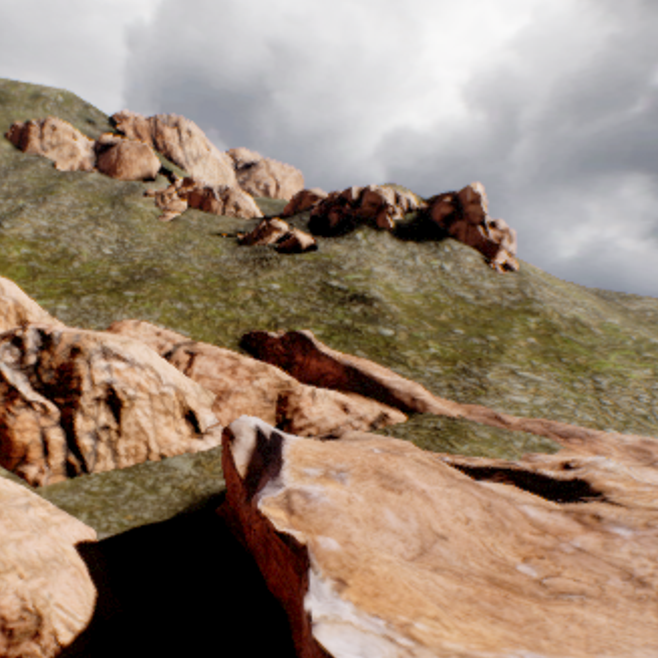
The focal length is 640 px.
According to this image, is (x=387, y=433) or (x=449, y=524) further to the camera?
(x=387, y=433)

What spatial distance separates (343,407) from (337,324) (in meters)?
18.9

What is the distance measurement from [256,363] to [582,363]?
26.9m

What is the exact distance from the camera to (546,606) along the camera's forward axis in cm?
1580

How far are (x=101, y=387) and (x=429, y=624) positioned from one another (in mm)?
23308

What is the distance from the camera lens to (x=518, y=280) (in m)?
74.5

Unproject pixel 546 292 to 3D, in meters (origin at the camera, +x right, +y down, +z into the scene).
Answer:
(21.57, -3.05, 73.13)

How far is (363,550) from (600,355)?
46736 millimetres

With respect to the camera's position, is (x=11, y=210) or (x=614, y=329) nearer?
(x=614, y=329)

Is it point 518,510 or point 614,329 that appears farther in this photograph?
point 614,329

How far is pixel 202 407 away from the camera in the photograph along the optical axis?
119 feet

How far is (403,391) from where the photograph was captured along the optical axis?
41426mm

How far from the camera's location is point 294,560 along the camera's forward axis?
15.3m

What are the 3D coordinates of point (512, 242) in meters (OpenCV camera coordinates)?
(20.25, -9.25, 82.22)

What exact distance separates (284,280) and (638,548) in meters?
50.7

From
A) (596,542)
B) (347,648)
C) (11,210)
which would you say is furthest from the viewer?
(11,210)

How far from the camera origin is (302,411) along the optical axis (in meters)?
37.7

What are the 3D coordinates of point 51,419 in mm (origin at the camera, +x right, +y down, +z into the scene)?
(-13677, 4426, 29603)

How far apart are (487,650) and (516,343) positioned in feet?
152

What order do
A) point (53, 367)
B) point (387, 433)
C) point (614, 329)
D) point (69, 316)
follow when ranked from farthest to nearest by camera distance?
1. point (614, 329)
2. point (69, 316)
3. point (387, 433)
4. point (53, 367)

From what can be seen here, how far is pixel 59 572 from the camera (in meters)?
20.1

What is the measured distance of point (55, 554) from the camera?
21.1 m

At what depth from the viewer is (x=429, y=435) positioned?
37.1 m
